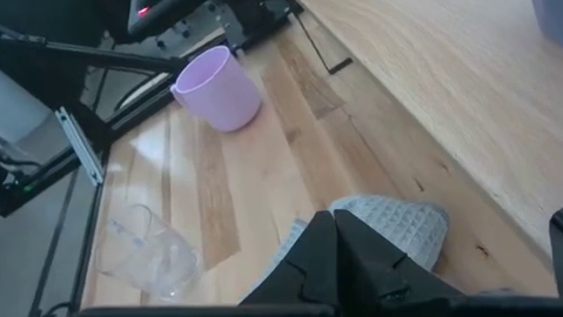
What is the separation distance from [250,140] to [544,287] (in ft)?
1.170

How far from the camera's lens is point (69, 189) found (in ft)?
9.105

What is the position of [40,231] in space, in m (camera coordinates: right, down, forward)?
(-1.622, 0.495, 2.587)

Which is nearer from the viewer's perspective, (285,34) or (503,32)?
(503,32)

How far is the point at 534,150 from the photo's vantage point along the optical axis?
0.139m

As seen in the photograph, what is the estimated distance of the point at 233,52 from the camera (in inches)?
26.59

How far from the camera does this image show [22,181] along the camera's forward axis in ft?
2.499

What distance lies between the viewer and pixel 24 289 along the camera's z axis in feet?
7.292

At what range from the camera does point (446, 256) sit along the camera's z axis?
0.279m

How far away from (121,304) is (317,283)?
0.438m

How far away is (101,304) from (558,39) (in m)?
0.494

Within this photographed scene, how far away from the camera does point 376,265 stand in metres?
0.070

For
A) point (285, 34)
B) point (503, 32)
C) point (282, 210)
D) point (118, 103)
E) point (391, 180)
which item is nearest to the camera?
point (503, 32)

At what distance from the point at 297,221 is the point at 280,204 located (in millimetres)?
55

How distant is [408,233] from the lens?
0.891 feet

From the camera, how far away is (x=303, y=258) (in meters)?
0.074

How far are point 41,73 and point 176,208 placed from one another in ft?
1.188

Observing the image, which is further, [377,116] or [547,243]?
[377,116]

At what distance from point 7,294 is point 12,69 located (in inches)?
89.09

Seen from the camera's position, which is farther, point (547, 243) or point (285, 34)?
point (285, 34)

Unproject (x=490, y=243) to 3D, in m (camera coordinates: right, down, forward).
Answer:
(0.150, 0.061, 0.268)

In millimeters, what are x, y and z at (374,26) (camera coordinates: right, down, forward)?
(60, -86, 246)

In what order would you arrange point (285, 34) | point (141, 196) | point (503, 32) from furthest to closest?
1. point (285, 34)
2. point (141, 196)
3. point (503, 32)
